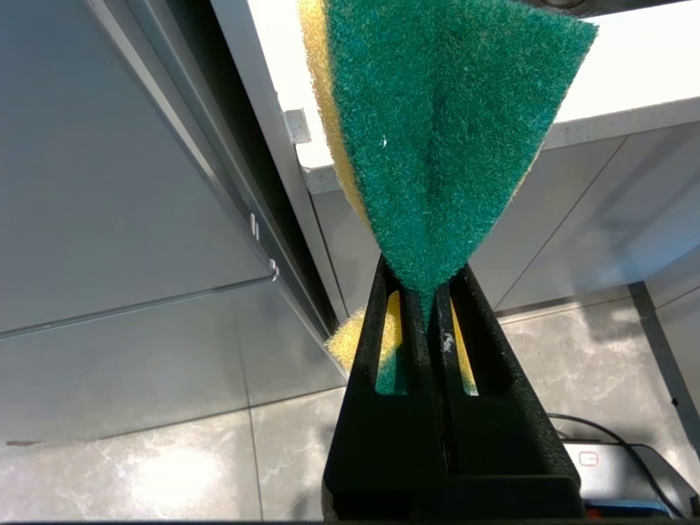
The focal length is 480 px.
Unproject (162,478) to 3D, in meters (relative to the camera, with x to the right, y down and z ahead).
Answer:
(-0.411, 0.476, 1.060)

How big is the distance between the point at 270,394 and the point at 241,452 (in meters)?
0.194

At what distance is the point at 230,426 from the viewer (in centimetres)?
109.1

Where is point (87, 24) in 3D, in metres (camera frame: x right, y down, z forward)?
(-0.089, -0.081, 0.168)

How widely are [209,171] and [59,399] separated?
21.80 inches

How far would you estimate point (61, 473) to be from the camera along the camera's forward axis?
1082 millimetres

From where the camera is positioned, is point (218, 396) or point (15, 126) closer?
point (15, 126)

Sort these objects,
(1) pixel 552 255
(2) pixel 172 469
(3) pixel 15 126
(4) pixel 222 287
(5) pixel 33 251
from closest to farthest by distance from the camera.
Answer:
1. (3) pixel 15 126
2. (5) pixel 33 251
3. (4) pixel 222 287
4. (1) pixel 552 255
5. (2) pixel 172 469

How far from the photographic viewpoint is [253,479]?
1045mm

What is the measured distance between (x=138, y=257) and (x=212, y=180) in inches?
3.79

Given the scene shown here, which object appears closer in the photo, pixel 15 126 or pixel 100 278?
pixel 15 126

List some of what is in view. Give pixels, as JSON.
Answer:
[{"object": "green-and-yellow sponge", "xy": [440, 124]}]

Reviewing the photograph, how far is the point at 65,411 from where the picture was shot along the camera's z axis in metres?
0.734

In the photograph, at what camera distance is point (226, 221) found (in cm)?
30.2

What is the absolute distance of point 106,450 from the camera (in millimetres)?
1092

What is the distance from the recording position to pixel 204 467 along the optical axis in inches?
41.83

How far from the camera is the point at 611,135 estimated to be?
40.2 centimetres

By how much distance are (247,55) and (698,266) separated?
0.936 meters
